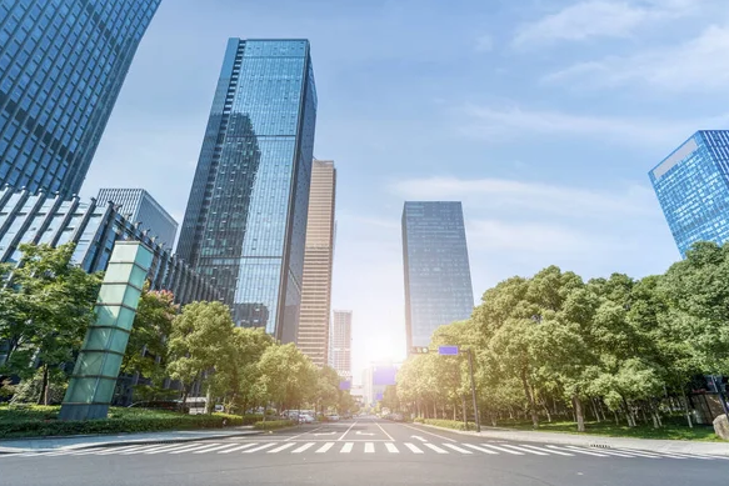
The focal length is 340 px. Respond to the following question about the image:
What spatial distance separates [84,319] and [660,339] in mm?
39849

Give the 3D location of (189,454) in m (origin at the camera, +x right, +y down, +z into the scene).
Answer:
(-6.68, 8.08, 13.08)

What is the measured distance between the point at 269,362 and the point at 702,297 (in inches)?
1392

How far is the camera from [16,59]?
6218 cm

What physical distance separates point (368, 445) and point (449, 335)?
24614mm

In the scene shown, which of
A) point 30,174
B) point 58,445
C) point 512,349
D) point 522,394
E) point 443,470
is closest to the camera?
point 443,470

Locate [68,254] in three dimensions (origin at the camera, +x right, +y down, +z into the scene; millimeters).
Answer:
(-20784, 785, 24174)

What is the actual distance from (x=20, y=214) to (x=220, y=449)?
50.7 metres

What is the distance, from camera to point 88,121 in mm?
79099

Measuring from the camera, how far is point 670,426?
26.6m

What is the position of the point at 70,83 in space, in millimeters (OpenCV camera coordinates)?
(-62657, -34178, 73688)

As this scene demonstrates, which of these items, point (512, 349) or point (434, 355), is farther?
point (434, 355)

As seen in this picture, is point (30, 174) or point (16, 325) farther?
point (30, 174)

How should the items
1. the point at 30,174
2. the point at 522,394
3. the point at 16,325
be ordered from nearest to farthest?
the point at 16,325, the point at 522,394, the point at 30,174

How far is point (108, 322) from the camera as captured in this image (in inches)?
870

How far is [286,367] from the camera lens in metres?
38.1

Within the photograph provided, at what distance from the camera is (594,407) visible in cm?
3821

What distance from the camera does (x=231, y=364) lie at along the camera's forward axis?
33.2m

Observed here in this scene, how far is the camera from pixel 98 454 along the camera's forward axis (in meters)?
12.8

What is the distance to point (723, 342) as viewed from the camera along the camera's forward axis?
60.6 ft

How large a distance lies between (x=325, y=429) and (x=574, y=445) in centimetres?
2296

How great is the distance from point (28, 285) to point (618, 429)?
138ft

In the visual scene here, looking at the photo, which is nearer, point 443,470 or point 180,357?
point 443,470
